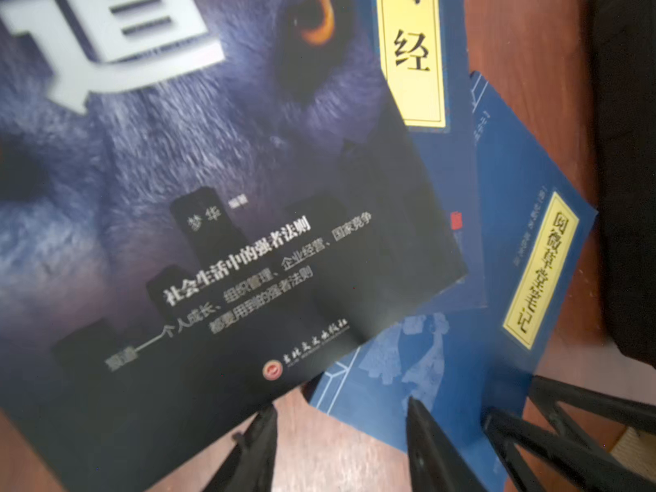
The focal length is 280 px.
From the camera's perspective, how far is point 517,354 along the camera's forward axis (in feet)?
0.53

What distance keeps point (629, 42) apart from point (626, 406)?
0.699 ft

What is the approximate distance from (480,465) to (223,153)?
0.20m

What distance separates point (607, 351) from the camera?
198 mm

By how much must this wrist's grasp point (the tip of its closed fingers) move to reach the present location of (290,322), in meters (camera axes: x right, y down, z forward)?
(-0.020, -0.025, 0.010)

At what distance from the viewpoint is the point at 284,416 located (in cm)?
11.8

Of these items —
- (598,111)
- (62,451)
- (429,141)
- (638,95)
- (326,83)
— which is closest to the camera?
(62,451)

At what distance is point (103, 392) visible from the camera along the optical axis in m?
0.09

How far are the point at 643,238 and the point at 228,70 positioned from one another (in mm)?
260

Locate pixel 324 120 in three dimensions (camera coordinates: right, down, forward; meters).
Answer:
(-0.001, -0.048, 0.113)

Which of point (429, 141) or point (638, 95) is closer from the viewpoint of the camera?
point (429, 141)

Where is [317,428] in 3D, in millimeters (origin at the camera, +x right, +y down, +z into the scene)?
(-4, 76, 122)

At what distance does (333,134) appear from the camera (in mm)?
114

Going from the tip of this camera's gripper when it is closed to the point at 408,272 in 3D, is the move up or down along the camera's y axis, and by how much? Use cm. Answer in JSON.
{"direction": "up", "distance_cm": 4.1}

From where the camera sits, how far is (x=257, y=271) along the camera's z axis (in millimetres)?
102

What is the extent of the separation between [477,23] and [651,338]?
224 millimetres

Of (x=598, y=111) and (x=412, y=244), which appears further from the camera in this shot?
(x=598, y=111)

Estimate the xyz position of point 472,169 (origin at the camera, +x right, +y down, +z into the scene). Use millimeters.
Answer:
(77, -38, 143)

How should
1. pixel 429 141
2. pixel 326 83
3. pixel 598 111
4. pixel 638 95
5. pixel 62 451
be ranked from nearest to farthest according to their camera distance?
pixel 62 451 → pixel 326 83 → pixel 429 141 → pixel 638 95 → pixel 598 111

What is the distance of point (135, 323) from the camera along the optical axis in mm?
91

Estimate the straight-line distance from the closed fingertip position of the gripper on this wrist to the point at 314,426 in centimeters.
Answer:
3.8

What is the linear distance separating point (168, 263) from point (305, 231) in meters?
0.05

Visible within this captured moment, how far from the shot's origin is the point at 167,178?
96 mm

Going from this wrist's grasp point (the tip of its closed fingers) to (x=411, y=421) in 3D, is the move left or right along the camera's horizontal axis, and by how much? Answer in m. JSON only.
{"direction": "right", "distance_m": 0.020}

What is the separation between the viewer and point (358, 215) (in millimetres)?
115

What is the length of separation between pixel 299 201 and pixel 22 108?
8.3 centimetres
